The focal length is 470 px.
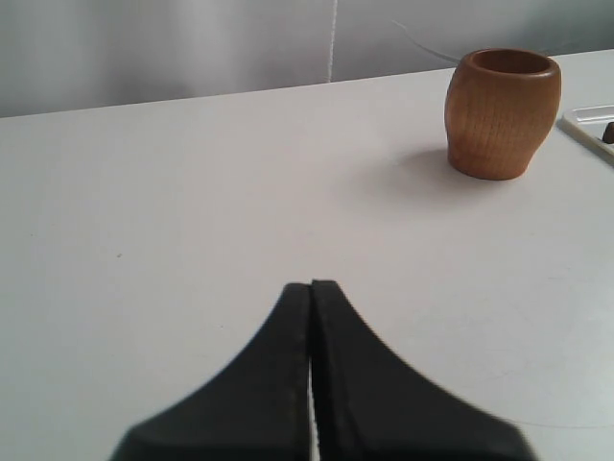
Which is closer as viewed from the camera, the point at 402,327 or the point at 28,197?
the point at 402,327

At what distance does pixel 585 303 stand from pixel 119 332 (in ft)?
1.094

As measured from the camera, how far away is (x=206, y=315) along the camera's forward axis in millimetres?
361

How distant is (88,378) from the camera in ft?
1.130

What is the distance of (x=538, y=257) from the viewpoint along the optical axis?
0.348 meters

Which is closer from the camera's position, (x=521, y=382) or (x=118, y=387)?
(x=521, y=382)

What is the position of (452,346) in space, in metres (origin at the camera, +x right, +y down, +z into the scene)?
(0.093, 0.087, 0.302)

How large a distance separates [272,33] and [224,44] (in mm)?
67

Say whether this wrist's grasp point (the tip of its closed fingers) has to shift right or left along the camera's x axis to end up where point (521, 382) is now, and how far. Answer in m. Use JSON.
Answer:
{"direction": "right", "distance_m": 0.123}

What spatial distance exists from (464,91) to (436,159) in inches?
3.64

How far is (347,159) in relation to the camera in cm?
49.2

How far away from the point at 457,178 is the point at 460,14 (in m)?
0.363

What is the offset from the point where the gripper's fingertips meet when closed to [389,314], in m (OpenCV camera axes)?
(0.056, 0.041, 0.209)

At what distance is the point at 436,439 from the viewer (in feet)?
0.172

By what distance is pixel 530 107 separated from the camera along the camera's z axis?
0.372 meters

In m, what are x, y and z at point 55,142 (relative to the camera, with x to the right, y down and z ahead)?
(-0.309, -0.082, 0.588)

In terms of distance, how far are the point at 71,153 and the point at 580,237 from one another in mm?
534

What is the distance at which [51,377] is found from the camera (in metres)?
0.352

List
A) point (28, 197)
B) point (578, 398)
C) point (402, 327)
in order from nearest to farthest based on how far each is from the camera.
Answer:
point (578, 398) → point (402, 327) → point (28, 197)

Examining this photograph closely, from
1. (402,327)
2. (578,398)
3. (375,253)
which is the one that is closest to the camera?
(578,398)

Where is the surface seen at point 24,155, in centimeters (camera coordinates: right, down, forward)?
(-33.7, -6.5, 57.3)

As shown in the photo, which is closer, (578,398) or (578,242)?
(578,398)

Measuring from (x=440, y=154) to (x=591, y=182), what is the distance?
0.440 feet

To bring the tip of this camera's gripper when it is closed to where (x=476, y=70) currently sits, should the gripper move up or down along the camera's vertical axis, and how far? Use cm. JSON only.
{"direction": "up", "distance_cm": 14.3}

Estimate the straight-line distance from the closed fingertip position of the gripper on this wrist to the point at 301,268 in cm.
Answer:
25.8

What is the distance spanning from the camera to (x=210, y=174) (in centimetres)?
50.3

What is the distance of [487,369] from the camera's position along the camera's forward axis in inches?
11.25
